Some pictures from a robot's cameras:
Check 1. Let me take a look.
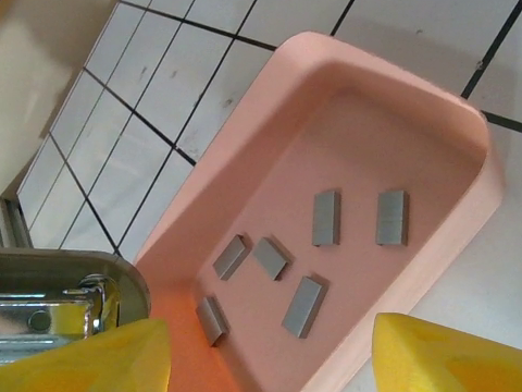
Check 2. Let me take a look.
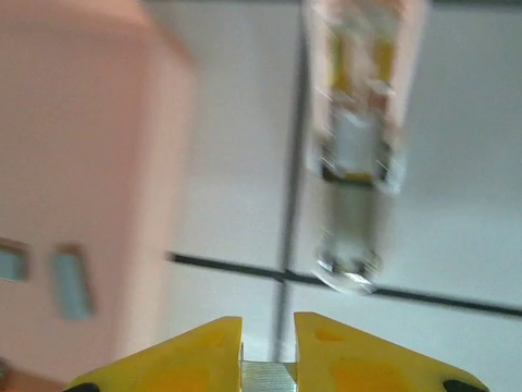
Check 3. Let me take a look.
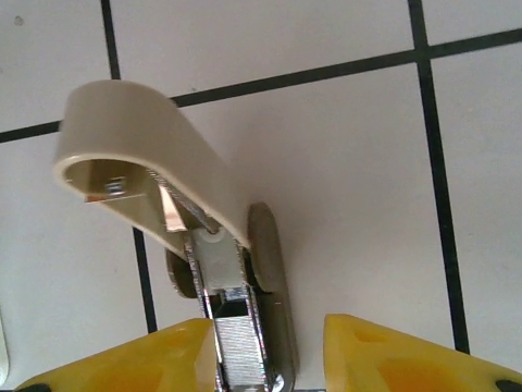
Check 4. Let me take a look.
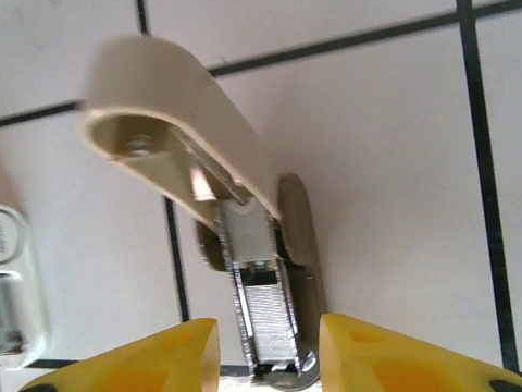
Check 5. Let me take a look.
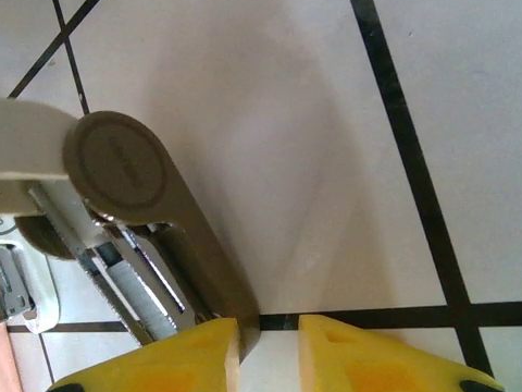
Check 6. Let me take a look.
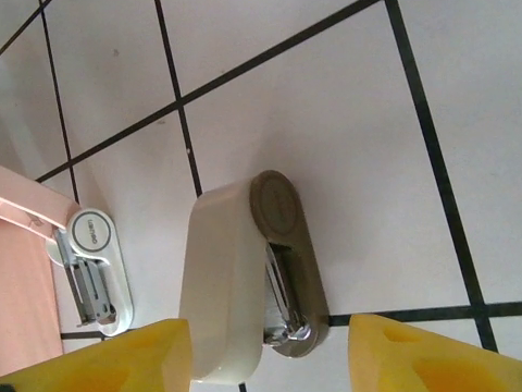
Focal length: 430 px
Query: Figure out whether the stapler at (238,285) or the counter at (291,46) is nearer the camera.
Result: Looks like the stapler.
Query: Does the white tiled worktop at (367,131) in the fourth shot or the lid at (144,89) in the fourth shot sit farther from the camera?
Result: The white tiled worktop is further away.
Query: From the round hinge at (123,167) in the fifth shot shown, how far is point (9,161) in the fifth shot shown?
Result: Close to 2.2 centimetres.
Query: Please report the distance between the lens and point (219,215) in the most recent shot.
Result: Estimated at 14.0 centimetres.
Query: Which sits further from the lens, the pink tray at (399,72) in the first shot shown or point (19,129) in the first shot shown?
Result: Point (19,129) in the first shot shown is the farther one.
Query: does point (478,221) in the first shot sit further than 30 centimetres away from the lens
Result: No.
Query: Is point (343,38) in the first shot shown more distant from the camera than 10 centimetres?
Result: Yes.
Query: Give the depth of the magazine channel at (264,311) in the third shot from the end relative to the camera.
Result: 12.4 centimetres or so.
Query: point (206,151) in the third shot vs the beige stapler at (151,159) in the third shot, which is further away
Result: Point (206,151) in the third shot is further away.
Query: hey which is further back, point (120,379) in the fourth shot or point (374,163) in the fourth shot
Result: The more distant is point (374,163) in the fourth shot.
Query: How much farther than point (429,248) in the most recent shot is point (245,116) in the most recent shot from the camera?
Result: Estimated 3.9 centimetres.
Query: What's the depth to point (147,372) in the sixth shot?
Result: Somewhere near 6.8 centimetres.
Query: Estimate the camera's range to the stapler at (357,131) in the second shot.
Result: Roughly 12.6 centimetres from the viewpoint.
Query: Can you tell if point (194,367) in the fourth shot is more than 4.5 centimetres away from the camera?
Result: Yes.
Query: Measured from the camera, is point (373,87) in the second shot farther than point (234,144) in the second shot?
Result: No.
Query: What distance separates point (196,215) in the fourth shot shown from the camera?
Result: I'd say 11.3 centimetres.
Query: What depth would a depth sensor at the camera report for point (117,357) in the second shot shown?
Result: Around 18.0 centimetres.
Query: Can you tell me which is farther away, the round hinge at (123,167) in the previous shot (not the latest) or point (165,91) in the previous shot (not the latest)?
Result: Point (165,91) in the previous shot (not the latest) is further.
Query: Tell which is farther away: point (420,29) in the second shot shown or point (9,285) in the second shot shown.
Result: Point (9,285) in the second shot shown, I'd say.
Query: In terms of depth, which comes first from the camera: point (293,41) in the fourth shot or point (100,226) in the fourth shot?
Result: Point (293,41) in the fourth shot is nearer the lens.
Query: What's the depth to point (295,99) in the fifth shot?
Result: The camera is 8.6 centimetres from point (295,99) in the fifth shot.
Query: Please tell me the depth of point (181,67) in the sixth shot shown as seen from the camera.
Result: Looks like 18.9 centimetres.
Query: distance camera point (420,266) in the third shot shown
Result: The depth is 12.8 centimetres.
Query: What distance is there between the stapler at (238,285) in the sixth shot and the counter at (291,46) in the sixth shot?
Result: Just about 8.6 centimetres.
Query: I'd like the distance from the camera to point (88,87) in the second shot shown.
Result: The camera is 16.6 centimetres from point (88,87) in the second shot shown.
